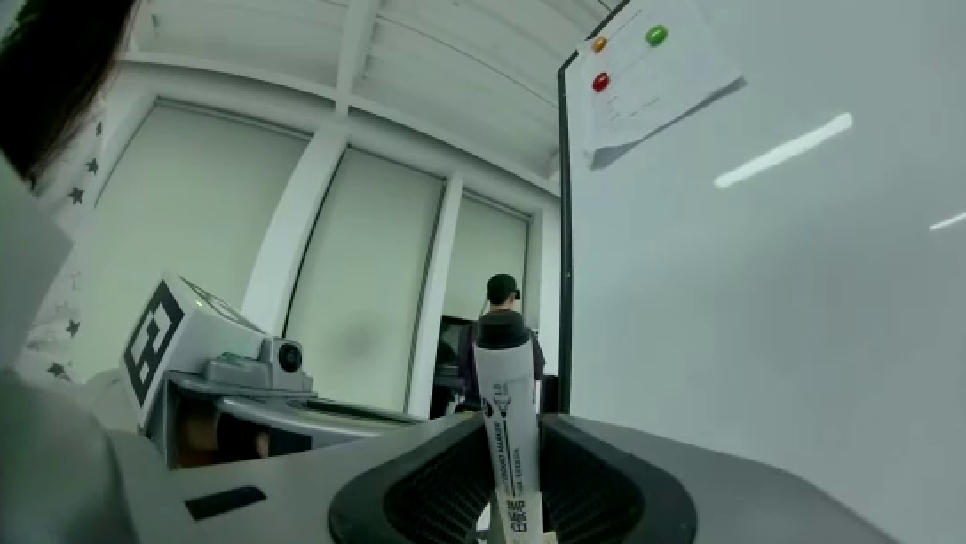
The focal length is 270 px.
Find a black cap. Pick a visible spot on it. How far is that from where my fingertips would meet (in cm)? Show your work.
Where the fingertips would meet: at (500, 405), depth ~ 10.7 cm
Black cap: at (503, 331), depth ~ 9.1 cm
Ahead = object depth - fingertip depth = 9.1 - 10.7 = -1.6 cm
Right of the fingertips ~ 0.2 cm
Down from the fingertips ~ -3.5 cm
Straight-line distance = sqrt(ahead**2 + right**2 + down**2) = sqrt((-1.6)**2 + 0.2**2 + (-3.5)**2) = 3.9 cm
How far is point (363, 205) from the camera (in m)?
1.458
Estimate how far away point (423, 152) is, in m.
1.611
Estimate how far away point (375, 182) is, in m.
1.521
